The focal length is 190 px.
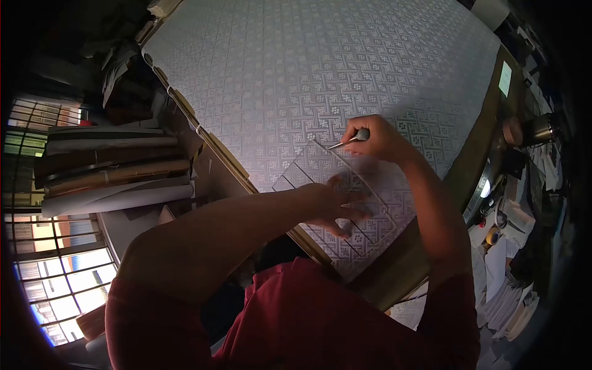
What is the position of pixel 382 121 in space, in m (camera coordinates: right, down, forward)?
(0.154, -0.102, 0.288)

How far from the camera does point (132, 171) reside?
1041 millimetres

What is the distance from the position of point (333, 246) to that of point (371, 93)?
1.188ft

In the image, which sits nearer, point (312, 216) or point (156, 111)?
point (312, 216)

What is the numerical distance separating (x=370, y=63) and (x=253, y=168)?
39.9 cm

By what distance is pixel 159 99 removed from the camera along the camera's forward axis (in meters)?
1.783

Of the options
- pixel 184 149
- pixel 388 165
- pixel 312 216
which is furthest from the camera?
pixel 184 149

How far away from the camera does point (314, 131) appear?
1.359ft

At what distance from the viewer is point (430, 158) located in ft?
1.132

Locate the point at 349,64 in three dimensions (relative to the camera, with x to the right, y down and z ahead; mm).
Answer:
(140, -289, 393)

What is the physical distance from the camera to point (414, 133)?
0.357 meters

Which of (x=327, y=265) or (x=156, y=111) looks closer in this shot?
(x=327, y=265)

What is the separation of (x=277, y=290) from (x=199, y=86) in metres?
0.609

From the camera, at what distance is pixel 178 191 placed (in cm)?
145.2

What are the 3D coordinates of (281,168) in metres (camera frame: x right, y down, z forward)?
(-0.026, -0.026, 0.429)

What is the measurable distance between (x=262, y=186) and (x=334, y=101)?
0.853 ft

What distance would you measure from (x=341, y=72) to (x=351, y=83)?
0.039m

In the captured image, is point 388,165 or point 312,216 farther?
point 388,165

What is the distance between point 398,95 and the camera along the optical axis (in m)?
0.366

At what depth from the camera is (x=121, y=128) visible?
1.321m

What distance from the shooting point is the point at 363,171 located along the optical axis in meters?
0.385

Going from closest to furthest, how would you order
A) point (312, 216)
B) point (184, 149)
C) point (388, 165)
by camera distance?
point (312, 216) → point (388, 165) → point (184, 149)

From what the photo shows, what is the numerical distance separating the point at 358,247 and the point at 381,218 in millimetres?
80
